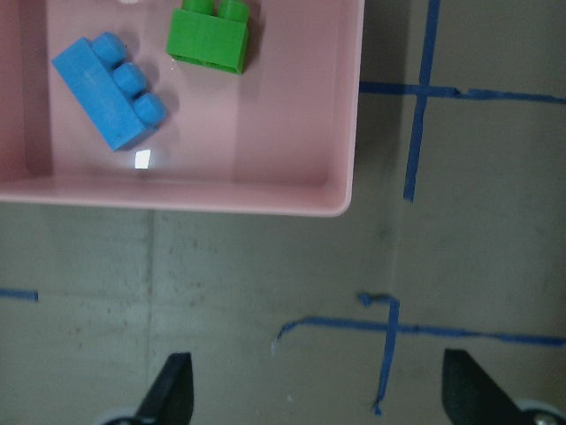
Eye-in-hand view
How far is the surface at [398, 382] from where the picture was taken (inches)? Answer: 17.0
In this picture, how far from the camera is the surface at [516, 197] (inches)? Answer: 15.5
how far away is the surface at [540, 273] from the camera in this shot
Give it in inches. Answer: 15.9
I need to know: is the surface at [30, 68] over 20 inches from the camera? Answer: No.
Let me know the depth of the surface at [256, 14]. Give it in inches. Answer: 14.7
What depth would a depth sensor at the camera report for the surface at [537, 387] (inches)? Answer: 16.8
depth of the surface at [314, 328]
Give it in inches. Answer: 16.8
